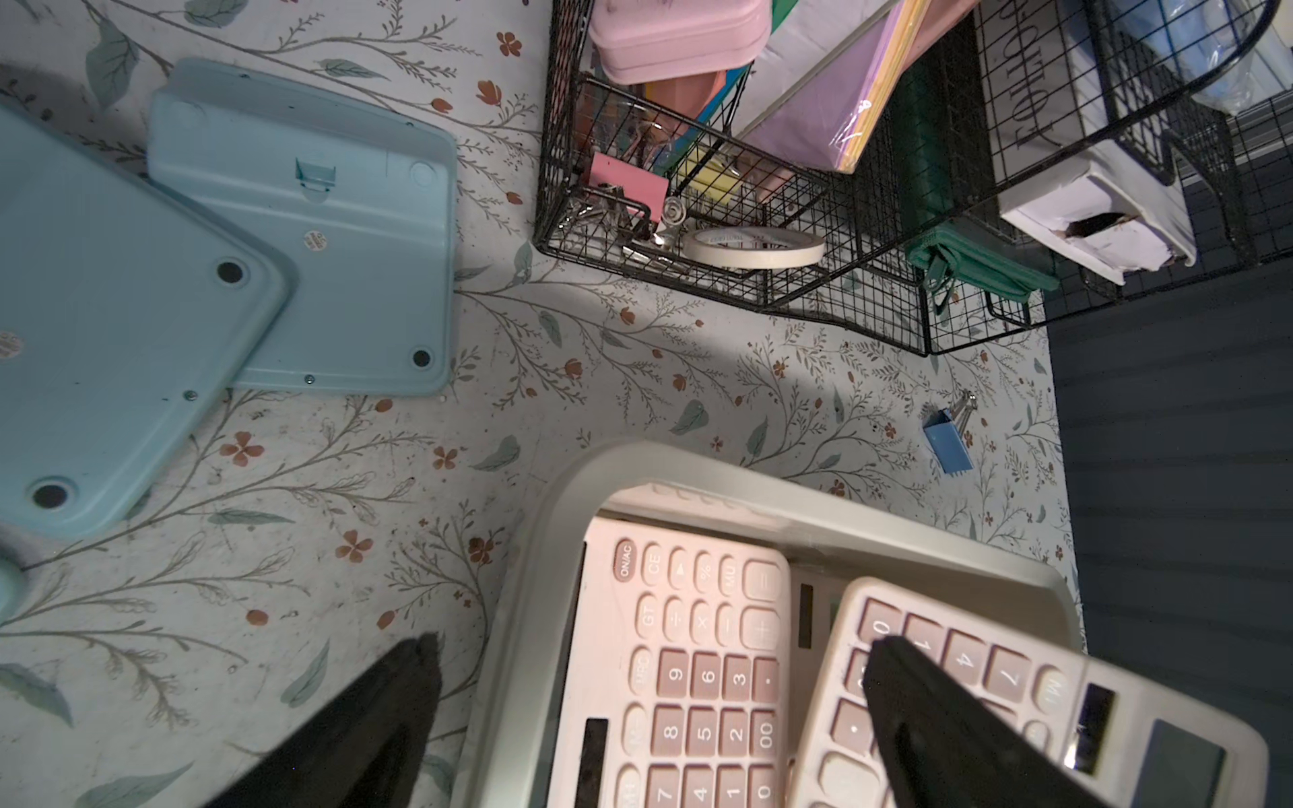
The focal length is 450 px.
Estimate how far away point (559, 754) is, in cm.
17.7
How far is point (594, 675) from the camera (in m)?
0.185
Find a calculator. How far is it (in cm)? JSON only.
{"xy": [671, 728], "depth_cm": 19.5}
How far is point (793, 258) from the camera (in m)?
0.266
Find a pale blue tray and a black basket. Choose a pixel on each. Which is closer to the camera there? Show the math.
Pale blue tray: at (320, 172), depth: about 20.4 cm
Black basket: at (864, 293), depth: about 42.4 cm
Compare the depths: 20.4 < 42.4
Closer: pale blue tray
